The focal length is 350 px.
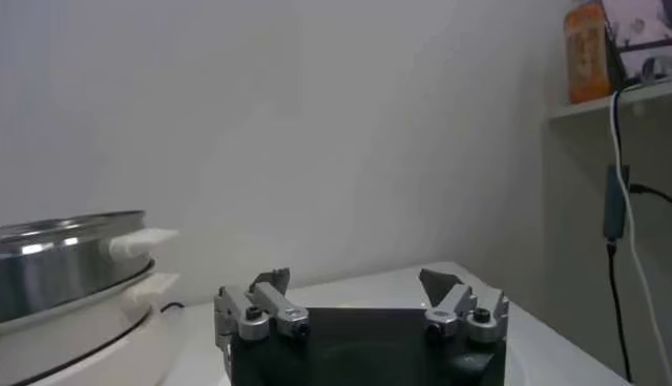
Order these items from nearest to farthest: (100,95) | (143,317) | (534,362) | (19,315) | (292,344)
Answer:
1. (292,344)
2. (19,315)
3. (534,362)
4. (143,317)
5. (100,95)

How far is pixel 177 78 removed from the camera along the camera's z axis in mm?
672

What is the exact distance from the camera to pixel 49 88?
2.182 ft

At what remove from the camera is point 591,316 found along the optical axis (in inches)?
32.41

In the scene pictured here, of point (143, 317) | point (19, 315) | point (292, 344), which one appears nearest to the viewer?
point (292, 344)

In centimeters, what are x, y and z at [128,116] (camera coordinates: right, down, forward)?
(-41.5, -15.7, 67.8)

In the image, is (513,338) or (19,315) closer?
(19,315)

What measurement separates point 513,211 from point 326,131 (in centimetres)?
45.4

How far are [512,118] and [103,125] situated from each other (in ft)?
2.758

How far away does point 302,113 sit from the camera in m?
0.697

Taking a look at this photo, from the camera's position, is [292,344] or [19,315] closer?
[292,344]

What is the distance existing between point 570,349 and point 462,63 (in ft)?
1.837

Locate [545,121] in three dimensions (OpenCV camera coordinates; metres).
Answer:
(0.448, -0.166, 0.754)

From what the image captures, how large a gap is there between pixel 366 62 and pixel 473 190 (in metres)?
0.353

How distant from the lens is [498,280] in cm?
78.8

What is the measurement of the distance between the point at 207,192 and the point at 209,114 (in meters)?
0.155

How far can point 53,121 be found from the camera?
2.210 feet

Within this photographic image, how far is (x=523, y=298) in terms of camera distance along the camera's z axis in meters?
0.806

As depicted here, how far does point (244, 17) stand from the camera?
66.7cm

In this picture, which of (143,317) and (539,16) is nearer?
(143,317)

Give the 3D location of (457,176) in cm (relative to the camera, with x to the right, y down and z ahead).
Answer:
(25.3, -4.4, 74.9)

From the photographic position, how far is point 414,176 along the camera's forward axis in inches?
28.83

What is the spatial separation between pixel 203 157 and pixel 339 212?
0.297m
